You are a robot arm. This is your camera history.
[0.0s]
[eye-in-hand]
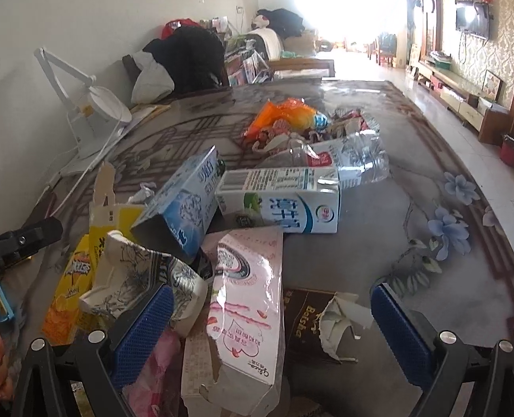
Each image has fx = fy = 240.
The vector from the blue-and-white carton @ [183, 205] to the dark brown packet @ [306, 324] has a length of 133 millimeters.
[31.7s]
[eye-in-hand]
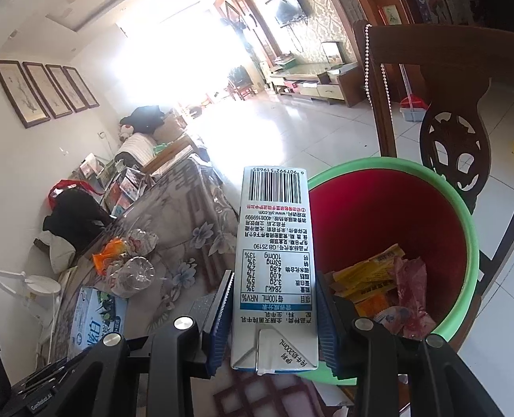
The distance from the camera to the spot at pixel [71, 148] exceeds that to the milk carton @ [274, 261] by 1448 millimeters.
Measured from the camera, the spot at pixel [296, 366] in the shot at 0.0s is 146 millimeters away.
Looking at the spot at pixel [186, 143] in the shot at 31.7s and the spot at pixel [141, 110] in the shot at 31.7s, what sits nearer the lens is the spot at pixel [186, 143] in the shot at 31.7s.
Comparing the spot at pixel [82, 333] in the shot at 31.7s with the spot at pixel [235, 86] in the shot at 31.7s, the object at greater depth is the spot at pixel [235, 86] in the shot at 31.7s.
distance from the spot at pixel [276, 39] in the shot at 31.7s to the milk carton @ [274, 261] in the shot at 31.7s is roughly 4150 millimeters
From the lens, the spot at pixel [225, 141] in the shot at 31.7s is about 3213 millimeters away.
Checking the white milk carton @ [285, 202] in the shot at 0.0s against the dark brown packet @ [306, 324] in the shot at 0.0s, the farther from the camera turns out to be the white milk carton.
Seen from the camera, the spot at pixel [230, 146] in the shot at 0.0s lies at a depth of 385 millimeters.
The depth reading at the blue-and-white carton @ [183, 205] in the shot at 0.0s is 199 millimeters.
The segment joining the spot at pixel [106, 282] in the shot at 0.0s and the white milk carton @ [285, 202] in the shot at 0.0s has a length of 158 millimeters.
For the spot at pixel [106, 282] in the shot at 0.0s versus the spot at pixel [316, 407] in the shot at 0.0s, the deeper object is the spot at pixel [106, 282] in the shot at 0.0s.
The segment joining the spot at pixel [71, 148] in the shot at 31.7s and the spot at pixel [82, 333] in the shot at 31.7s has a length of 2063 millimeters.
